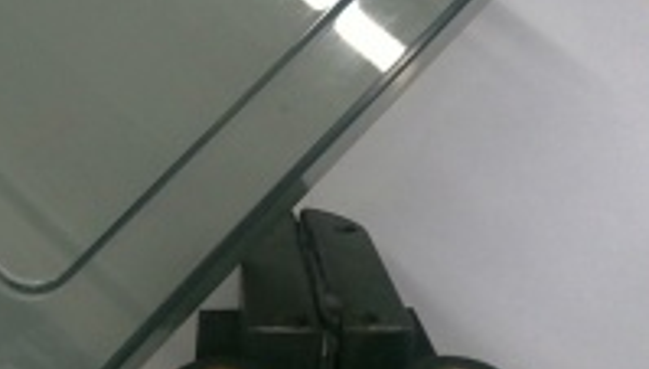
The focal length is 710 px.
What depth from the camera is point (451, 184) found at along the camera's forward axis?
0.421 ft

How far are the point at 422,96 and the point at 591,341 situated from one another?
5.1 cm

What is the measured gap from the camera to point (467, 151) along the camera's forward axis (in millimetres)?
132

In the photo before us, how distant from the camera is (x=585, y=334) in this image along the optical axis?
0.121 meters

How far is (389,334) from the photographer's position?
3.17 inches

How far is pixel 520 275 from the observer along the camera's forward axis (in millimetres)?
123

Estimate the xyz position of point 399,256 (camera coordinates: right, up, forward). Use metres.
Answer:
(0.012, -0.012, 0.120)

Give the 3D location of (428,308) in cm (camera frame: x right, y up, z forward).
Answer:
(1.6, -2.0, 11.8)

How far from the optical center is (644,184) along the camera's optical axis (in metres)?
0.136

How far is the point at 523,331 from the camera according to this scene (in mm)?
119

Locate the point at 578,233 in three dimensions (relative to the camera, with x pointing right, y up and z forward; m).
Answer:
(0.043, -0.009, 0.129)

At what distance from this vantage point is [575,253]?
0.127 meters

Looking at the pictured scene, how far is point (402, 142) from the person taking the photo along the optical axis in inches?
5.13
